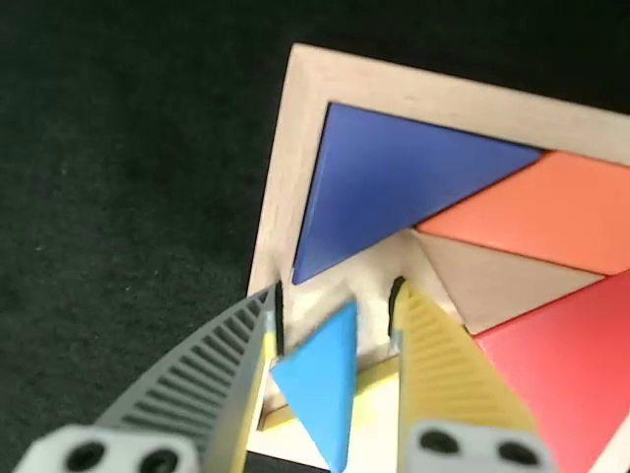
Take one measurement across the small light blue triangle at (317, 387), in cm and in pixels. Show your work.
True size ≈ 2.2 cm
Edges: (278, 387), (354, 387)
Apparent size = 354 − 278 = 76 px
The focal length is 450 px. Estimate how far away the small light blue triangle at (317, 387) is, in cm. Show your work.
Depth = focal length × true size / apparent size = 450 × 2.2 / 76 = 13.0 cm
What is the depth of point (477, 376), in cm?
8.9
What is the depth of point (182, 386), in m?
0.09
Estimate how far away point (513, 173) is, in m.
0.11
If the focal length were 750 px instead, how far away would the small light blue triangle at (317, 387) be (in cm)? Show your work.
Depth = focal length × true size / apparent size = 750 × 2.2 / 76 = 21.7 cm
